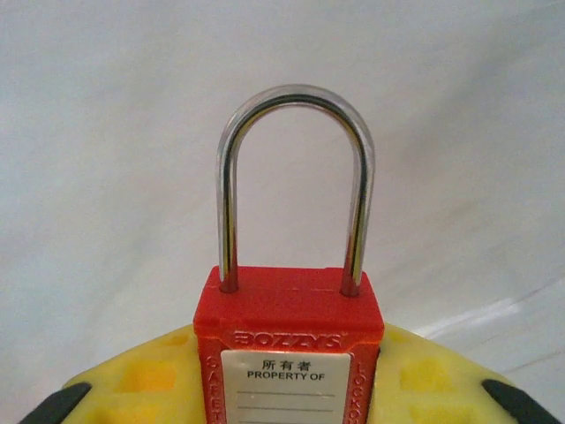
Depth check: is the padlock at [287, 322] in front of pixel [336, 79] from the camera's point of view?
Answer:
Yes
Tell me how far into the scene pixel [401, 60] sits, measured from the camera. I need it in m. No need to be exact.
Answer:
0.11 m
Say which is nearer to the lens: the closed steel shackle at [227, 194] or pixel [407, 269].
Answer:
The closed steel shackle at [227, 194]
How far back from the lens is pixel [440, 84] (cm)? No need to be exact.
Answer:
11 cm
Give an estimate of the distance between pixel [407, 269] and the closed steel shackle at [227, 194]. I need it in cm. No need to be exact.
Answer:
9 cm
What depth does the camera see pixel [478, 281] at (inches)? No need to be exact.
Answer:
5 in
